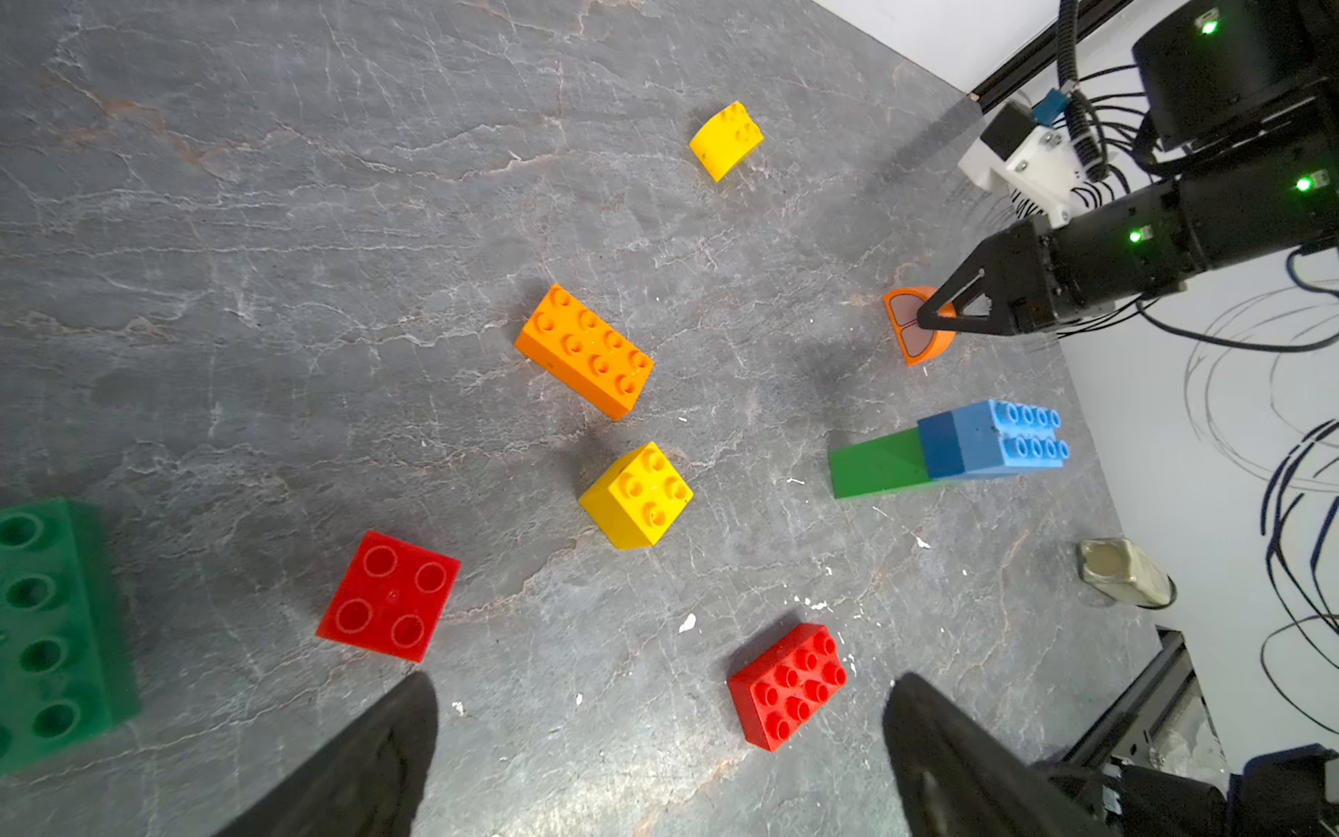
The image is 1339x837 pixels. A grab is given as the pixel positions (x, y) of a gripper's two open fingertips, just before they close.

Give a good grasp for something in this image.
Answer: [[773, 603], [805, 747]]

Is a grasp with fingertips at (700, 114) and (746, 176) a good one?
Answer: Yes

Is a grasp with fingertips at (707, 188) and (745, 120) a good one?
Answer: Yes

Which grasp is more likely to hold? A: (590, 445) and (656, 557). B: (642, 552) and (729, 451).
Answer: A

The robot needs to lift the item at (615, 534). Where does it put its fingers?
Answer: [[567, 561], [675, 452]]

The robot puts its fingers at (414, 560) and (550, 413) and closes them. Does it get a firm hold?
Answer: No

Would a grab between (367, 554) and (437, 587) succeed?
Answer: No

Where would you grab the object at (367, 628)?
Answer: [[311, 568], [463, 615]]

